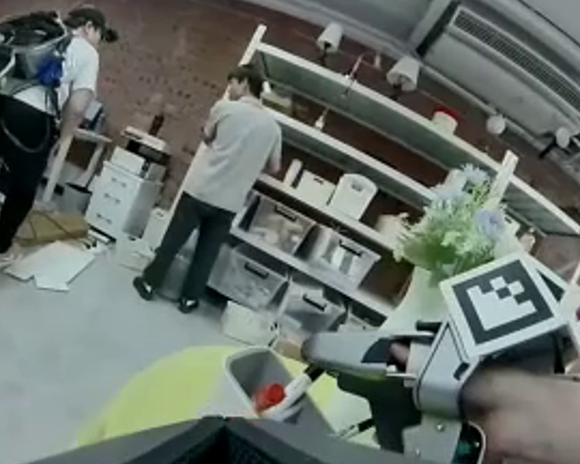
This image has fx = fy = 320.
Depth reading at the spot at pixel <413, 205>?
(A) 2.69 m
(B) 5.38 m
A
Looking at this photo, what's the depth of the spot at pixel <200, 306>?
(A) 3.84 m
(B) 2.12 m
B
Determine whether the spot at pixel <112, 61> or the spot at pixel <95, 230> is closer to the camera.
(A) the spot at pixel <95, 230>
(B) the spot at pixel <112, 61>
A
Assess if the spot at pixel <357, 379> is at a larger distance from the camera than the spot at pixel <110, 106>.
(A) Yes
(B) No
B
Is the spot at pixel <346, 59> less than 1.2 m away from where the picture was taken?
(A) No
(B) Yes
A
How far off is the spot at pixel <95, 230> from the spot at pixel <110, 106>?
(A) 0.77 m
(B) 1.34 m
B
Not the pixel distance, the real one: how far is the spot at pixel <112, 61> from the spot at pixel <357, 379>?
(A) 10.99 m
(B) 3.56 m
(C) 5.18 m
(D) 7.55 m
B
